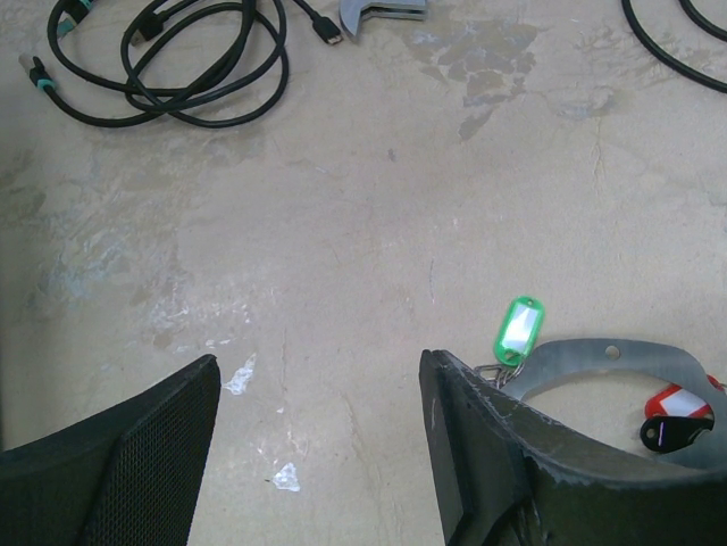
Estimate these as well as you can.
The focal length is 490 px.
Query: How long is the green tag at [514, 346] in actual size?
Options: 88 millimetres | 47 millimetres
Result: 47 millimetres
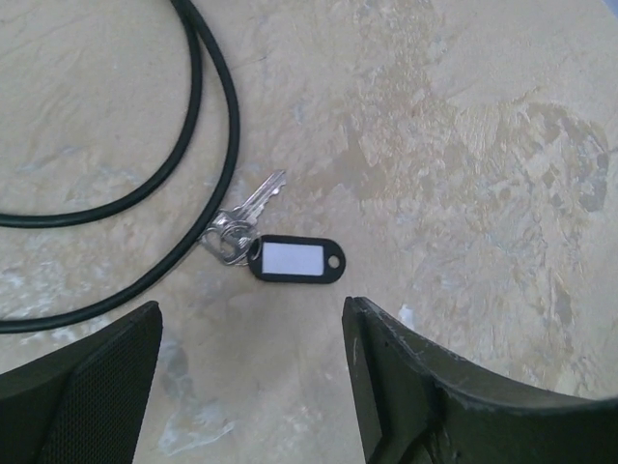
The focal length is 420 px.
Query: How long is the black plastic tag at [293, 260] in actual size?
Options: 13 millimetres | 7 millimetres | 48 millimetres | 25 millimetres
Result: 48 millimetres
